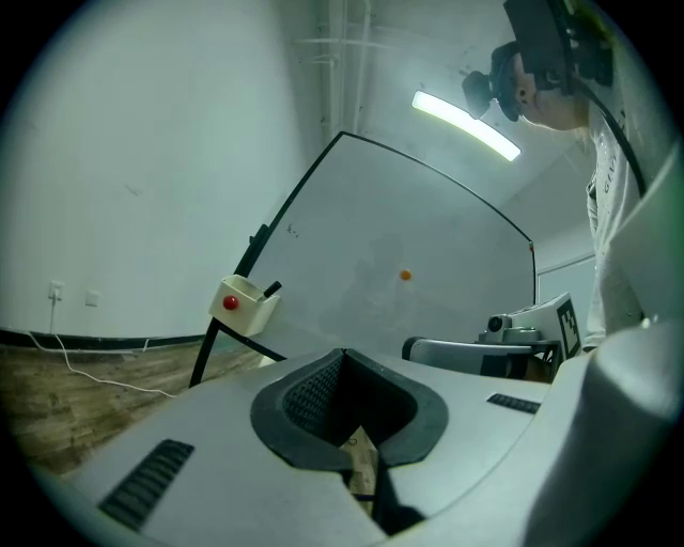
So how far is the dark marker at (270, 290) from pixel (362, 341), in mm? -> 288 mm
From pixel (315, 143), how far is pixel (285, 388), in mm? -> 3011 mm
Of the dark marker at (270, 290) and pixel (377, 230), which is a longer way from the camera? -> Pixel (377, 230)
Length of the straight line joining pixel (377, 230) and pixel (337, 334), in mm? -> 358 mm
From this vantage point, how far off is pixel (323, 294), in mm? -> 459 mm
